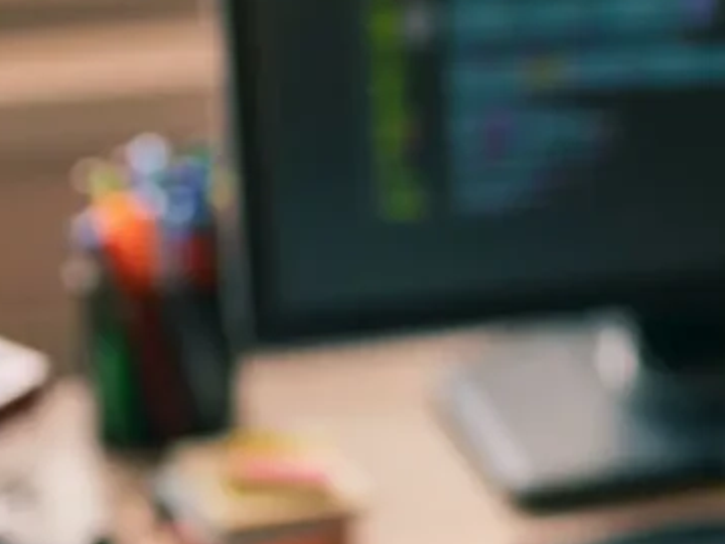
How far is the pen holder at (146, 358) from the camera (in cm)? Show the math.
Edge pixels: (109, 270), (109, 448)
Actual size ≈ 10.6 cm
Size in the image = 448 − 270 = 178 px
Focal length ≈ 2170 px
Distance = focal length × actual size ÷ size in the image = 2170 × 10.6 ÷ 178 = 129.2 cm
